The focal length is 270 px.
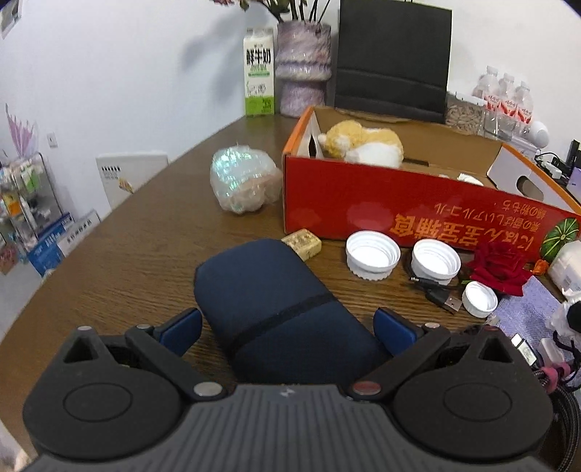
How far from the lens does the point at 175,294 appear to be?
0.182m

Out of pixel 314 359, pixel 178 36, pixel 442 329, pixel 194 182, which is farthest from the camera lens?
pixel 178 36

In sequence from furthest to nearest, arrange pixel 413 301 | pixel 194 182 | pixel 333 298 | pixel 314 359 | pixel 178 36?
pixel 178 36 → pixel 194 182 → pixel 413 301 → pixel 333 298 → pixel 314 359

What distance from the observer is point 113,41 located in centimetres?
61.3

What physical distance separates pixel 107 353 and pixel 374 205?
190 mm

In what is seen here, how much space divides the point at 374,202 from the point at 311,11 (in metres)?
0.527

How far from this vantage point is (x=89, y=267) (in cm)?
20.1

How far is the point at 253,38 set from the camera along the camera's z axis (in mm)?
510

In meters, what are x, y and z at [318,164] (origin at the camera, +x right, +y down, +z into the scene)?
(0.021, -0.055, 0.185)

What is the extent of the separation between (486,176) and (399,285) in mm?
343

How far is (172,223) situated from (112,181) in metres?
1.031

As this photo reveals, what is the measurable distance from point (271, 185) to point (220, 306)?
13.7 cm

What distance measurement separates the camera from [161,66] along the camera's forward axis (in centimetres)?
67.1

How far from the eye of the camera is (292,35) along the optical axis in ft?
1.539

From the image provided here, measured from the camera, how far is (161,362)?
0.069 m

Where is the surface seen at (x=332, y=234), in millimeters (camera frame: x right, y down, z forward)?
(36, -7, 223)

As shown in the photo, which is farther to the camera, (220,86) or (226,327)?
(220,86)

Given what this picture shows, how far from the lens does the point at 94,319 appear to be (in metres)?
0.159

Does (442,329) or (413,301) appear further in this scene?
(413,301)

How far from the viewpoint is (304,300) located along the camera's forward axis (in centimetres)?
14.2

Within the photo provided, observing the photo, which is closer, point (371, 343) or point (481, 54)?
point (371, 343)

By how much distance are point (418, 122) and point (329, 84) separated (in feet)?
1.105

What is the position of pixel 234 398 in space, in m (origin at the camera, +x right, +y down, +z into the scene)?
(-0.013, 0.036, 0.055)
